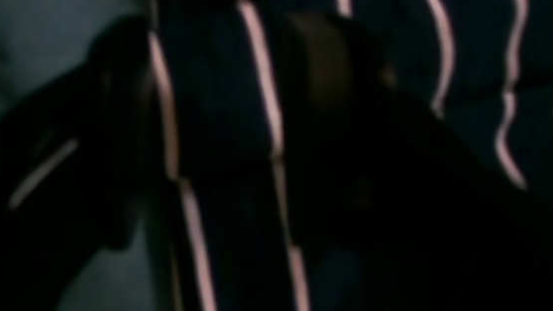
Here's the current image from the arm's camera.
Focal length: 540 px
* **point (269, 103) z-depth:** 13 cm.
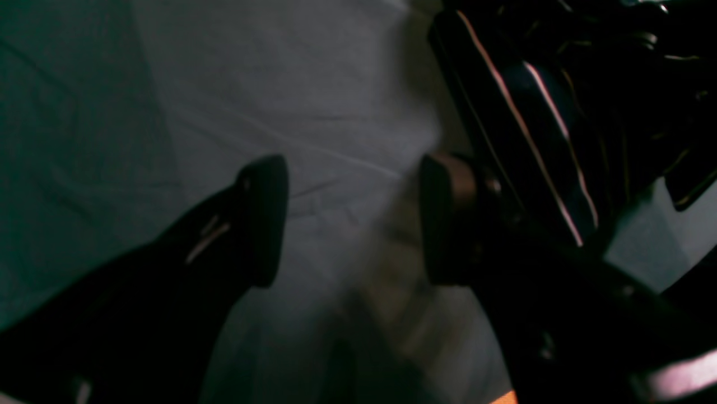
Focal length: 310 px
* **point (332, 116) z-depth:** 21 cm.
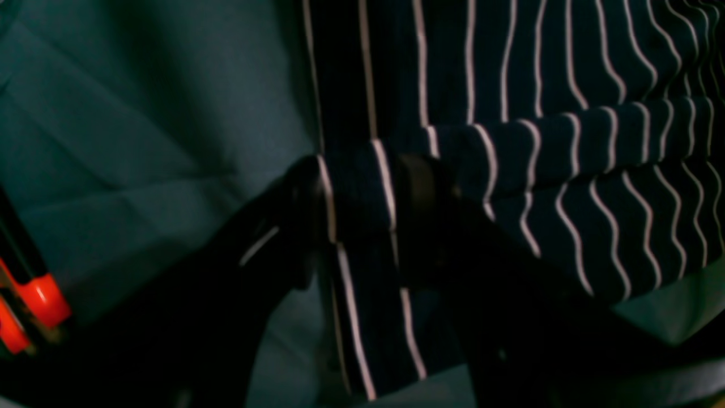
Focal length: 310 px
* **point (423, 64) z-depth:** 15 cm.
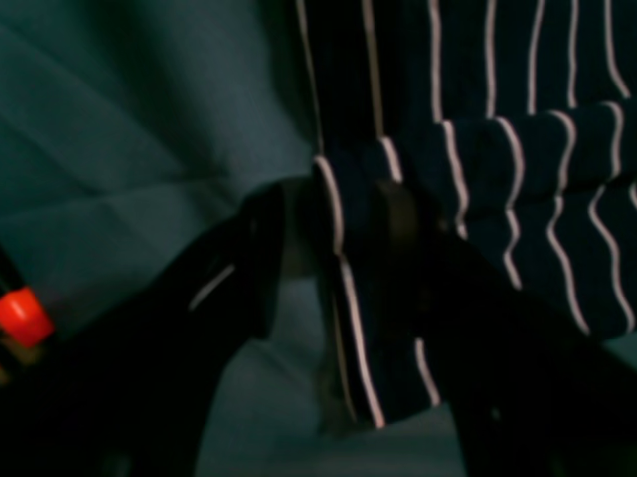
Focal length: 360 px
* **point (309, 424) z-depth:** 16 cm.
